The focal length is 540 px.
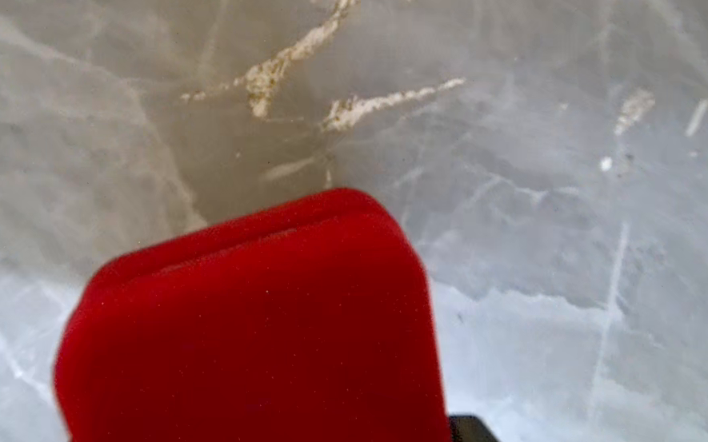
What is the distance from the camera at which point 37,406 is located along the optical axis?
118 millimetres

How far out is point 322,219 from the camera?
76 millimetres

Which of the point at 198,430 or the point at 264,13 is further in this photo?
the point at 264,13

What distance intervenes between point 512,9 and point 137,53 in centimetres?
7.8

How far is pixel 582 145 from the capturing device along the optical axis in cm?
12.9

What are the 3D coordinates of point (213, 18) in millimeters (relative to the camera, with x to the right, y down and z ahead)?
(-28, -38, 99)

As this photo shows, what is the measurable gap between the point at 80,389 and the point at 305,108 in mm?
65

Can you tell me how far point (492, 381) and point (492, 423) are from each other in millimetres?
11

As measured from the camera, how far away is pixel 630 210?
0.138 m

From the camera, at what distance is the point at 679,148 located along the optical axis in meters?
0.136

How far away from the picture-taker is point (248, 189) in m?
0.113

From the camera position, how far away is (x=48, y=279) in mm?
109

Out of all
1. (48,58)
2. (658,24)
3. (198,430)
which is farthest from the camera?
(658,24)

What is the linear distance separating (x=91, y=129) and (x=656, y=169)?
5.00 inches

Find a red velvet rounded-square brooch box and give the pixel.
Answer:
(252, 381)

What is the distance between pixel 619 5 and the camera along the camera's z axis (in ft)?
0.393

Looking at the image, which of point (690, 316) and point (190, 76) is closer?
point (190, 76)

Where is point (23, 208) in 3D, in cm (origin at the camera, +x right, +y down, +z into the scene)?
(-6.8, -0.2, 10.2)
